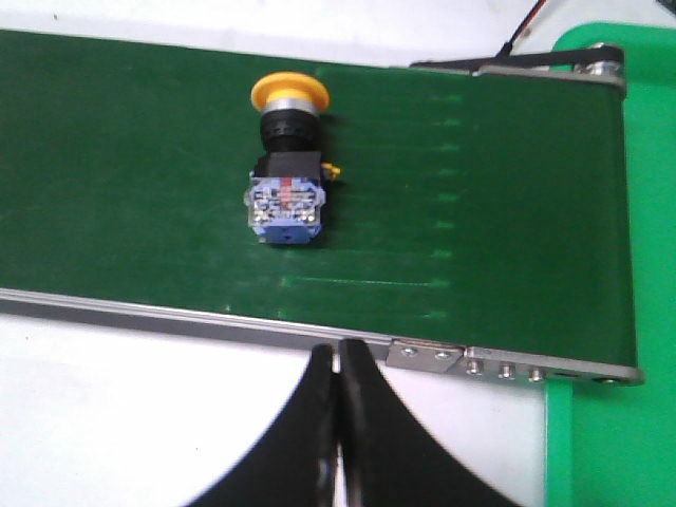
camera-nearest of point (297, 32) and the green tray @ (602, 445):
green tray @ (602, 445)
depth to point (331, 137) (centimeters):
27.9
point (510, 439)–the green tray @ (602, 445) distance (centimeters):
4.8
camera-nearest of point (18, 47) and point (111, 294):
point (111, 294)
point (548, 489) observed depth (centimeters):
25.5
est. distance point (18, 47) to point (111, 294) (centimeters):
16.3
